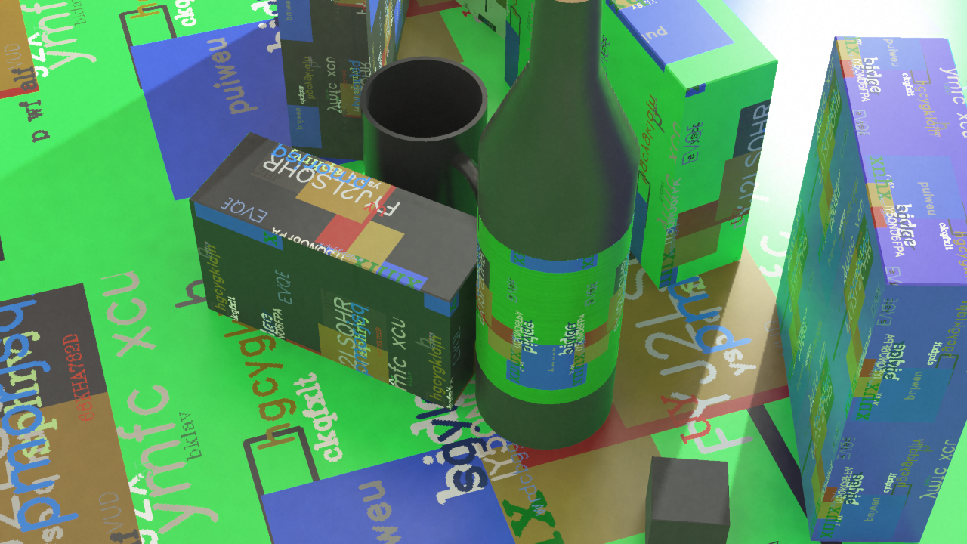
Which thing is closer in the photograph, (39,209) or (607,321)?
(607,321)

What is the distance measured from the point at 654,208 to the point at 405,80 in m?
0.162

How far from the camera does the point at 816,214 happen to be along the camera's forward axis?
82.9cm

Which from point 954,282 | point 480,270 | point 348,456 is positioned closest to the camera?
point 954,282

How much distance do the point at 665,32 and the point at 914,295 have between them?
238mm

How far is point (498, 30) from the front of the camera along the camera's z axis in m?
1.097

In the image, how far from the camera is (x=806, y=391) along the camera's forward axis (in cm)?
84.6

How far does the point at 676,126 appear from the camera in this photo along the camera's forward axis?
85.4cm

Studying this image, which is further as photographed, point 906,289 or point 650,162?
point 650,162

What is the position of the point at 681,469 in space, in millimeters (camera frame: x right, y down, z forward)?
(100, 100, 812)

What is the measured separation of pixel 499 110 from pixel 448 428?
21.1 centimetres

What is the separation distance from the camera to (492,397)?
0.855 m

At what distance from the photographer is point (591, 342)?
2.654 feet

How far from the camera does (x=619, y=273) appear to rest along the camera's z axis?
0.789m

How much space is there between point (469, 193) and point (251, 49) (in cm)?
24.4

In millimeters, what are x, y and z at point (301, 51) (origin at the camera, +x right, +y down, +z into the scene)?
(-108, -131, 953)

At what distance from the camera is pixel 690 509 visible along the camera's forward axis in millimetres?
796

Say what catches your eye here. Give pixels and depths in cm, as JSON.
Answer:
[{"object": "cube", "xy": [687, 502], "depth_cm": 79.9}]
